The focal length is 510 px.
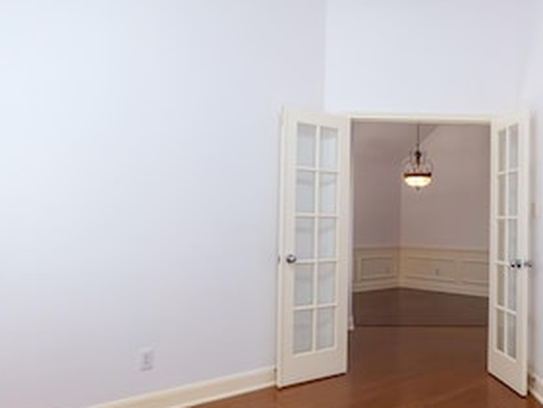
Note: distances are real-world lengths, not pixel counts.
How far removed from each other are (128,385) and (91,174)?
127 centimetres

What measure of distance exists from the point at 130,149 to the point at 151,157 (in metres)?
0.13

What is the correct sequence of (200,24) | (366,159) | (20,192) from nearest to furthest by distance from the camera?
(20,192), (200,24), (366,159)

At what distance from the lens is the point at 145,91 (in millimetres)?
3388

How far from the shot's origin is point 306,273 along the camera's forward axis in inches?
154

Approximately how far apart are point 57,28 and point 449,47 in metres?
2.66

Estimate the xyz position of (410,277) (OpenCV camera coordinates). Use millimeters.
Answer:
(2529, 1323, 8811)

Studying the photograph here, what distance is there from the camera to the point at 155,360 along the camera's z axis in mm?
3349

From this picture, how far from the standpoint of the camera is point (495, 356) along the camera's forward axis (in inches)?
143

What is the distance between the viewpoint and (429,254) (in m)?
8.53

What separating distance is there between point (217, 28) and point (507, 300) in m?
2.84

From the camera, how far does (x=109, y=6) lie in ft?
10.8

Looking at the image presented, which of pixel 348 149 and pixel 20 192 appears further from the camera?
pixel 348 149

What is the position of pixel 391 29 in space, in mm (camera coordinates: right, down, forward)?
(971, -1380, 3992)

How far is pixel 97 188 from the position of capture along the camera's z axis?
10.5 feet

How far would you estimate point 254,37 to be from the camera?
12.5ft

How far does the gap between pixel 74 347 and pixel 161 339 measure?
1.61ft

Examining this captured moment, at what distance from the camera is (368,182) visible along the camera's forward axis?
8.29 meters

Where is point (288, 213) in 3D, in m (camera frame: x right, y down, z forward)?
(0.16, 0.07, 3.78)

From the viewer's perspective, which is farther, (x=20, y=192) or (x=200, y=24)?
(x=200, y=24)

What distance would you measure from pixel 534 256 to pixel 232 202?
7.09 feet

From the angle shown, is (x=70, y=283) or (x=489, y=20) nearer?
(x=70, y=283)

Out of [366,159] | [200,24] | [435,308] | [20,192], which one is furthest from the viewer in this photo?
[366,159]
